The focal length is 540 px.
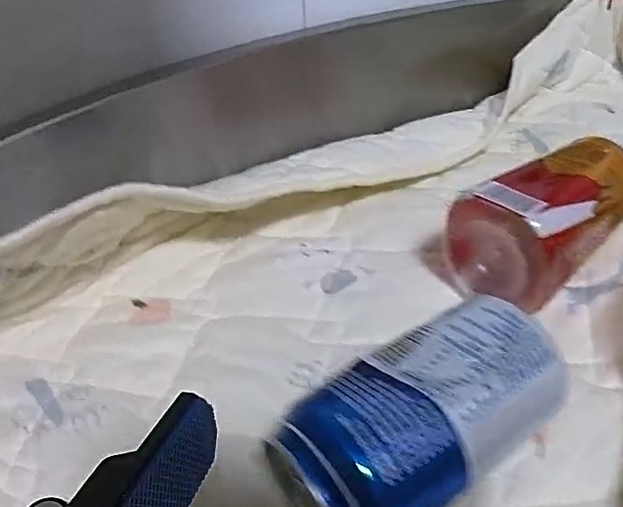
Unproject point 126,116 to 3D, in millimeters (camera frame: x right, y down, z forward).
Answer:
(-119, -83, 320)

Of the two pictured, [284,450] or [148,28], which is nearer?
[284,450]

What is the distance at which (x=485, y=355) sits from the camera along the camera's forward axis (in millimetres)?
188

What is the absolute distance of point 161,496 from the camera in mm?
91

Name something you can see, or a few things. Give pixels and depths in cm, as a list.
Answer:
- cloth [97, 309]: 31.9 cm
- blue can [422, 432]: 17.1 cm

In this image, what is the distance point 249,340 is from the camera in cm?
29.0

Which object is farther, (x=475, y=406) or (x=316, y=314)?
(x=316, y=314)

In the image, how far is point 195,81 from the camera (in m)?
0.34

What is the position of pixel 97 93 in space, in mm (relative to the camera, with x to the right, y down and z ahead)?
(-139, -97, 314)

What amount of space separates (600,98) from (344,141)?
32.3 centimetres

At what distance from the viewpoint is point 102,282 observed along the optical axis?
0.34 meters

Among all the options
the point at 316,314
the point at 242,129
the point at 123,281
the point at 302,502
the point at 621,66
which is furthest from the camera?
the point at 621,66

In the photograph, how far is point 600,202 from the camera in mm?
272

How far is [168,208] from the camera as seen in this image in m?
0.32

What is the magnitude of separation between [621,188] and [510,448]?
19.5cm

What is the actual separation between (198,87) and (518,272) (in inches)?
9.07

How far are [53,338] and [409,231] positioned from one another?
23.9 cm

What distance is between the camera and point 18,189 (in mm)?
295
